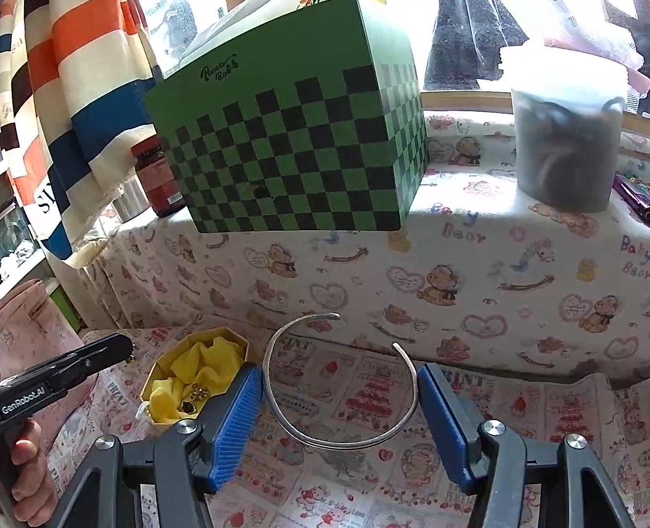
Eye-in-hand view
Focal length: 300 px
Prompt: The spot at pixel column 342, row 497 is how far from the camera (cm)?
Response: 16.3 cm

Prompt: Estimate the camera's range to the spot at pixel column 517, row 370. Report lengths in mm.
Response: 213 mm

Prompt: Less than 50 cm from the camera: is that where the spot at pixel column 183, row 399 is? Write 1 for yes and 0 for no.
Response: 1

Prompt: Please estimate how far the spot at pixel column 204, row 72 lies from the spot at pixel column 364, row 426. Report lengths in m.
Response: 0.278 m

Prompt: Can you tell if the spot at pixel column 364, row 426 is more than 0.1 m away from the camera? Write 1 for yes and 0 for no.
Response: 1

